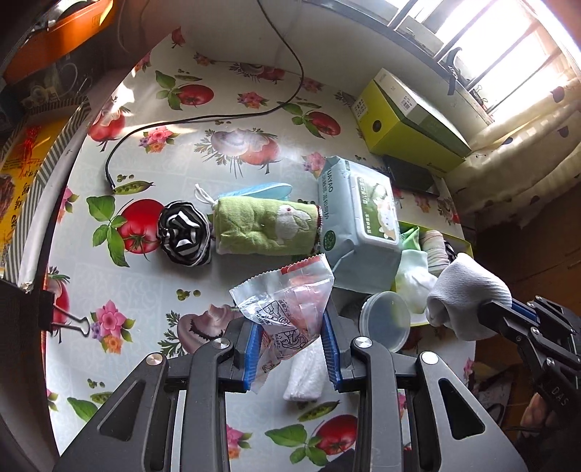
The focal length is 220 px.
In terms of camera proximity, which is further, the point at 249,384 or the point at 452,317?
the point at 452,317

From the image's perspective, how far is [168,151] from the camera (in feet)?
0.832

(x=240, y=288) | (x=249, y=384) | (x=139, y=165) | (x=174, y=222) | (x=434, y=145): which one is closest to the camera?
(x=249, y=384)

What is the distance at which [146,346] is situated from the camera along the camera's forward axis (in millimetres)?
179

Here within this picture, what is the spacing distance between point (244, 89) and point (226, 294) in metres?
0.367

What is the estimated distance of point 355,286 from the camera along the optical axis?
24.8cm

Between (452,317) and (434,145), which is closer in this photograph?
(452,317)

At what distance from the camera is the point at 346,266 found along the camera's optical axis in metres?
0.239

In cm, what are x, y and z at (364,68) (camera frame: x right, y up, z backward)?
(16.9, 39.1, -36.4)

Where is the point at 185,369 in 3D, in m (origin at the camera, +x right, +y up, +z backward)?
(-0.039, -0.047, -0.067)

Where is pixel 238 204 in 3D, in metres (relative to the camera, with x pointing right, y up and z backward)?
(-0.049, 0.038, -0.209)

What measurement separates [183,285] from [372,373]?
0.206 m

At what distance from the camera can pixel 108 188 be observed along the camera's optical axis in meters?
0.209

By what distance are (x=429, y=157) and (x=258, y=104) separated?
0.379m

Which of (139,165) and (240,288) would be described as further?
(139,165)

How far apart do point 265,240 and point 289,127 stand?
224 mm

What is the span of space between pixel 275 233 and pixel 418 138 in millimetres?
351

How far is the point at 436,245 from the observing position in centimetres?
30.9

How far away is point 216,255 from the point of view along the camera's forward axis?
9.31 inches

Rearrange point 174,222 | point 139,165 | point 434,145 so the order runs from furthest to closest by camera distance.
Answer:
point 434,145 → point 139,165 → point 174,222

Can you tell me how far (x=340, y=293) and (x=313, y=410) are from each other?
0.152 m

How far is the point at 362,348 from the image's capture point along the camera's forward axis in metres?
0.074

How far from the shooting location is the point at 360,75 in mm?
386
